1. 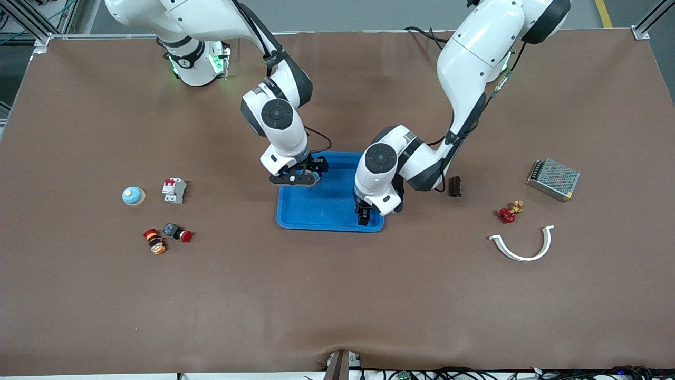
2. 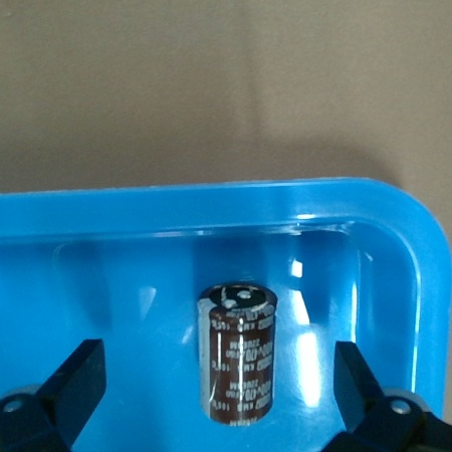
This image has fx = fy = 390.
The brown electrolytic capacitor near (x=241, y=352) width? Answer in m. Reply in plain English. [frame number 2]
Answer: About 0.027 m.
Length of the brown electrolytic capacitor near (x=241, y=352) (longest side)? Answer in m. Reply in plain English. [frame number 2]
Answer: I'd say 0.052 m.
